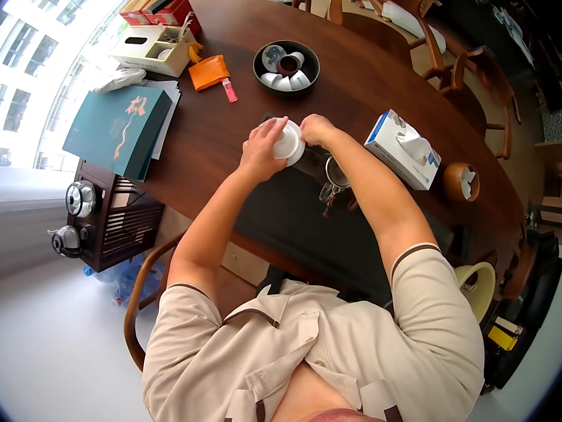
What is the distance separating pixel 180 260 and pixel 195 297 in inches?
3.20

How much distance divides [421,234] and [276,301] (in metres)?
0.23

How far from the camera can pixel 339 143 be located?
1.179ft

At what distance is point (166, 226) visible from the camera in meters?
1.36

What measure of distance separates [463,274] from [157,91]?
1.12 metres

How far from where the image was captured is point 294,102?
1.828 ft

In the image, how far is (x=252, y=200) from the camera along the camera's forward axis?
54.8 cm

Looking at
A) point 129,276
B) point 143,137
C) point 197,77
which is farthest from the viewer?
point 129,276

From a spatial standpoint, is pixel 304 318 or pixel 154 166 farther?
pixel 154 166

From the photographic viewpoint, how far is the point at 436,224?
1.896 ft

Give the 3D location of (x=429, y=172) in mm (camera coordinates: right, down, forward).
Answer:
(434, -109, 514)

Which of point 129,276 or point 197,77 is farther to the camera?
point 129,276

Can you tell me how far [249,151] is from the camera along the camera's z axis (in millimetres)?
426

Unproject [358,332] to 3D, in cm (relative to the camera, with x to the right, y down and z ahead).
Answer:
(9.3, 14.2, 21.4)

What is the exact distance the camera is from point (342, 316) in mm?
253

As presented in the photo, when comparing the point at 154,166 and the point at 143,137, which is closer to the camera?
the point at 143,137

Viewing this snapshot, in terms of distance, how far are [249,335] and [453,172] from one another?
0.71 m

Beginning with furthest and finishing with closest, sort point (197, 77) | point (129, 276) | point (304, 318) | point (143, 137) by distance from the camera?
point (129, 276) > point (197, 77) > point (143, 137) > point (304, 318)

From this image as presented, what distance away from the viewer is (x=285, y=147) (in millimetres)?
443

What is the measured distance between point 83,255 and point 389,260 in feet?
4.14

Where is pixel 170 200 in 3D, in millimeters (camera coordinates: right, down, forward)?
(-332, -31, 590)

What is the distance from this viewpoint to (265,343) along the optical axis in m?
0.22

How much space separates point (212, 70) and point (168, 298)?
613 millimetres
